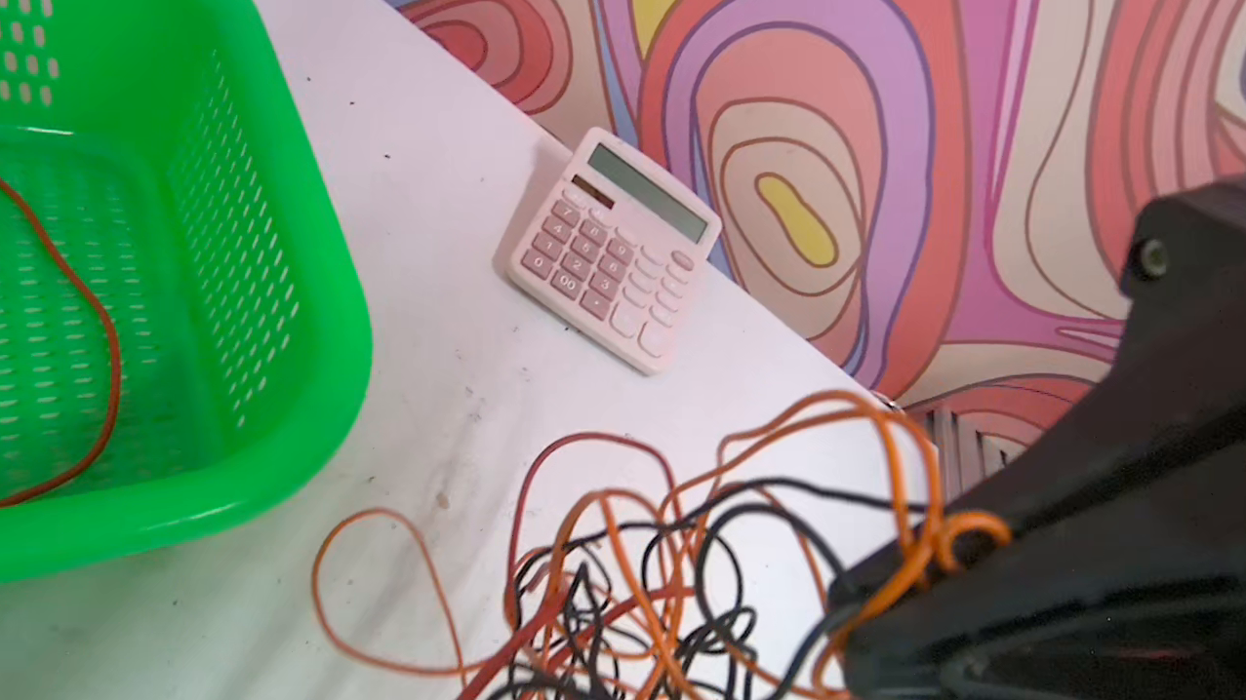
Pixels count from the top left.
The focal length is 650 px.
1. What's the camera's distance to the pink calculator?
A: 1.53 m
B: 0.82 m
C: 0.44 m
C: 0.44 m
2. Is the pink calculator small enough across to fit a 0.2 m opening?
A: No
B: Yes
B: Yes
